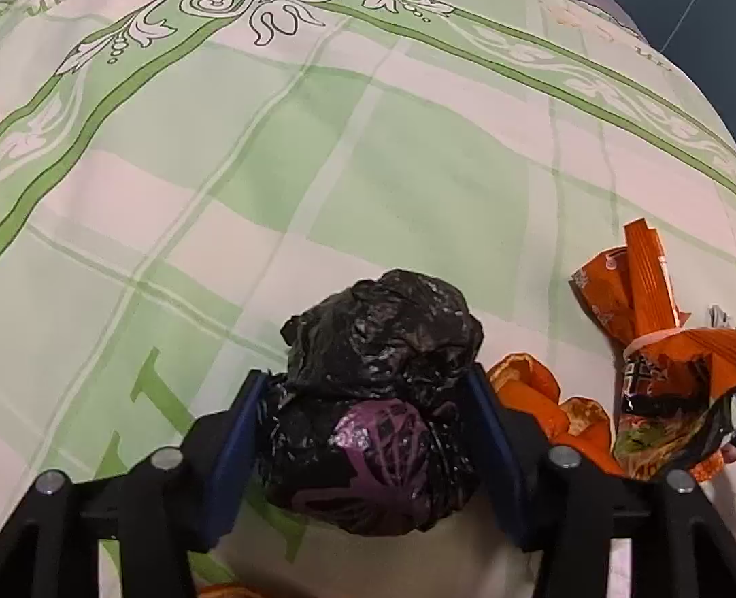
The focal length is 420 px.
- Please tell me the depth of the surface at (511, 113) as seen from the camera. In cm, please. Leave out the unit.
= 25.3
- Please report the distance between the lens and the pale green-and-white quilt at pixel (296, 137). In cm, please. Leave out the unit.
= 20.3
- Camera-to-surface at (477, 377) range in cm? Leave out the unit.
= 10.6
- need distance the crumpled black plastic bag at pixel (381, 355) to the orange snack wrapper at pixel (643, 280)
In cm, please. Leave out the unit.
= 12.8
